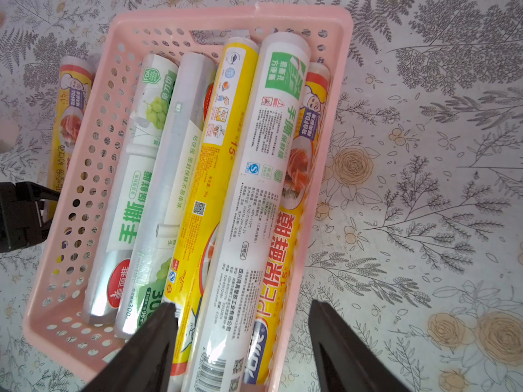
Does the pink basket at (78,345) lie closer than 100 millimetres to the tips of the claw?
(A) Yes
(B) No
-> B
